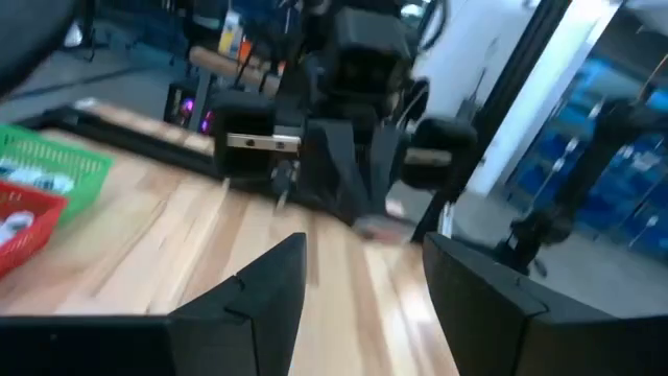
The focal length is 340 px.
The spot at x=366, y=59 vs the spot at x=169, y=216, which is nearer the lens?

the spot at x=366, y=59

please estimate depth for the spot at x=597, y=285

approx. 3292 millimeters

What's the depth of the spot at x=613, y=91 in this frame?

approx. 4246 millimeters

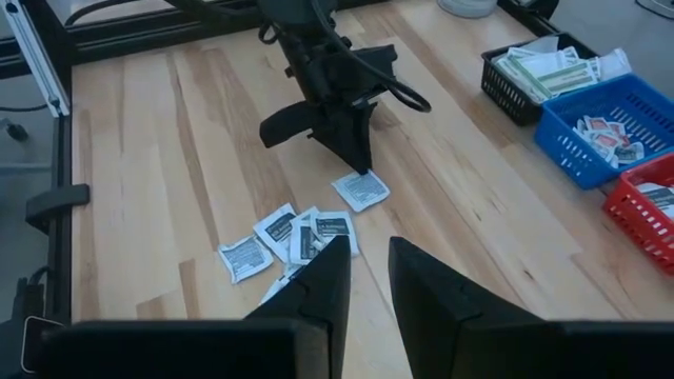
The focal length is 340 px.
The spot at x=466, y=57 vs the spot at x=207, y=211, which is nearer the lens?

the spot at x=207, y=211

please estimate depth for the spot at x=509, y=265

approx. 347 millimeters

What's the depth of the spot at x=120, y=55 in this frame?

approx. 519 millimeters

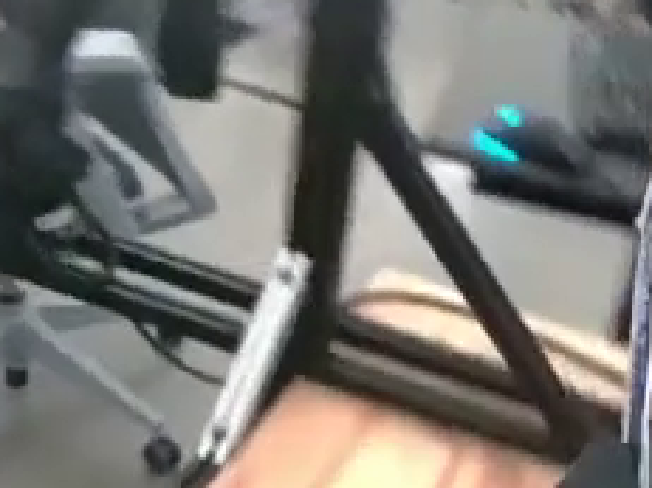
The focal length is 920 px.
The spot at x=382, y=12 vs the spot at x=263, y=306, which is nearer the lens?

the spot at x=382, y=12

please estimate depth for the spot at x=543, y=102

approx. 1058 millimeters

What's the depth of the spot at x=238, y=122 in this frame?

approx. 3233 millimeters

